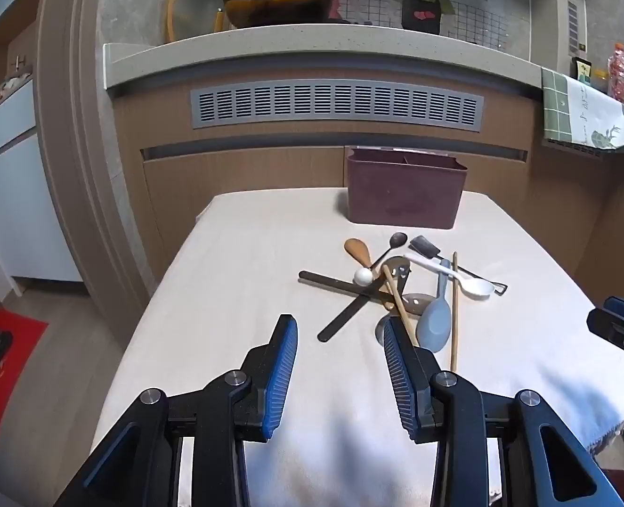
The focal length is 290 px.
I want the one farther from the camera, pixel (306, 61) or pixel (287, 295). pixel (306, 61)
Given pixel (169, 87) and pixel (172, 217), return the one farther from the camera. pixel (172, 217)
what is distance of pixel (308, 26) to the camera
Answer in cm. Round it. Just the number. 39
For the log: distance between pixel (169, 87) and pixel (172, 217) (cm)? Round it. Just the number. 29
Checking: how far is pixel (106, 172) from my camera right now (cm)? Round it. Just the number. 48
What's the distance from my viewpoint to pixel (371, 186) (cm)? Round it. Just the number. 42
